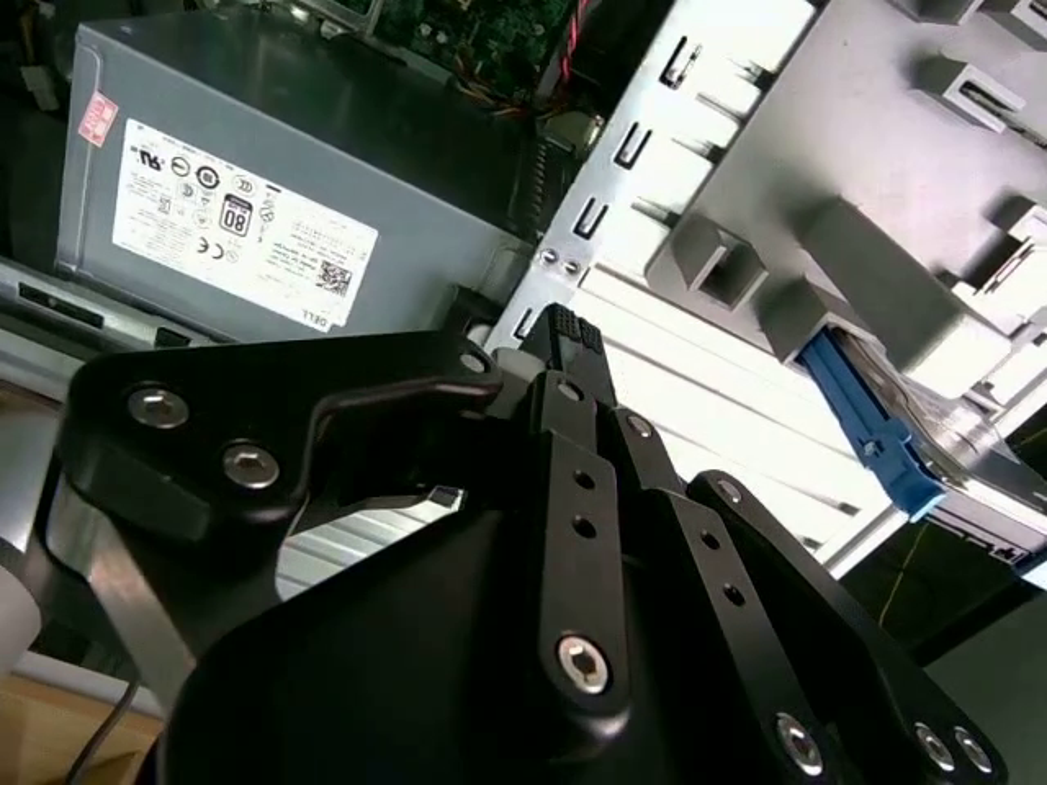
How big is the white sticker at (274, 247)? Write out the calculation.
True size ≈ 7.7 cm
Edge pixels: (120, 180), (359, 284)
Size in the image = sqrt((359 - 120)^2 + (284 - 180)^2) = 261 px
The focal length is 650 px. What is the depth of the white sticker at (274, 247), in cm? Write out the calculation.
Distance = focal length * true size / size in the image = 650 * 7.7 / 261 = 19.2 cm
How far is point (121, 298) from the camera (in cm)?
21.6
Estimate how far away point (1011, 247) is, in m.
0.34
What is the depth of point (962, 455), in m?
0.27
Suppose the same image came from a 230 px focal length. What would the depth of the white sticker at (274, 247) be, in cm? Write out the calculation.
Distance = focal length * true size / size in the image = 230 * 7.7 / 261 = 6.8 cm
